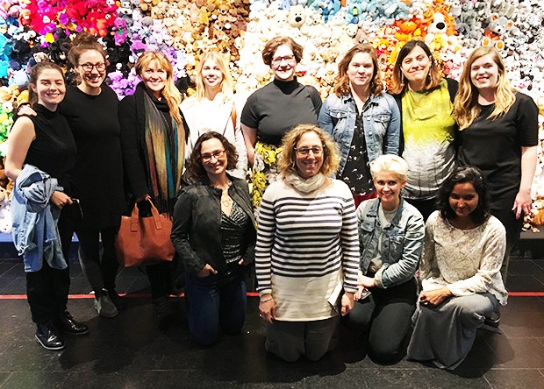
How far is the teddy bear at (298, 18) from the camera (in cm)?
426.6
